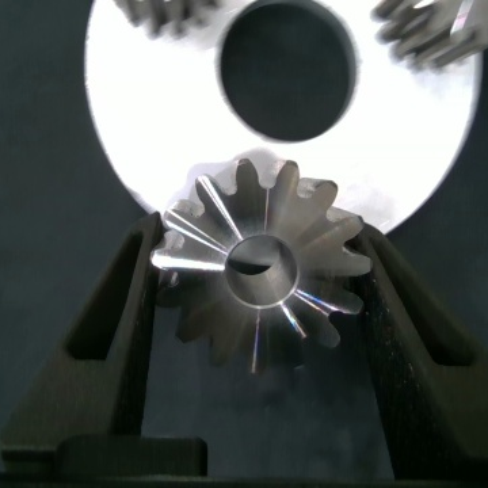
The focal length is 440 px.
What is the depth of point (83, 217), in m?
0.165
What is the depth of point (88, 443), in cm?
6.3
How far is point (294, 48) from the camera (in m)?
0.162
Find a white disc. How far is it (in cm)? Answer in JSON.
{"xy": [175, 134], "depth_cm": 15.6}
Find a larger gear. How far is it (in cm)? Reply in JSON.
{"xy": [247, 292], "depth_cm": 10.2}
